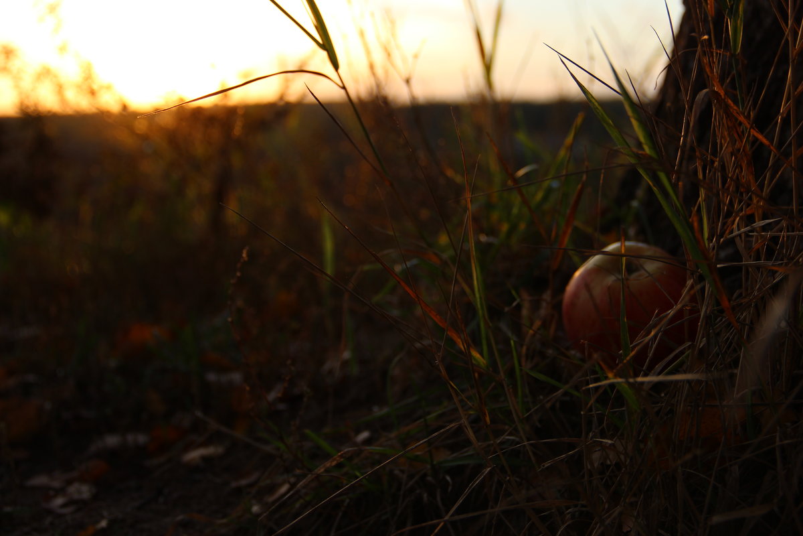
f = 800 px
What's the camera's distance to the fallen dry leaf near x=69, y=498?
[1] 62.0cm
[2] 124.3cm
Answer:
[1]
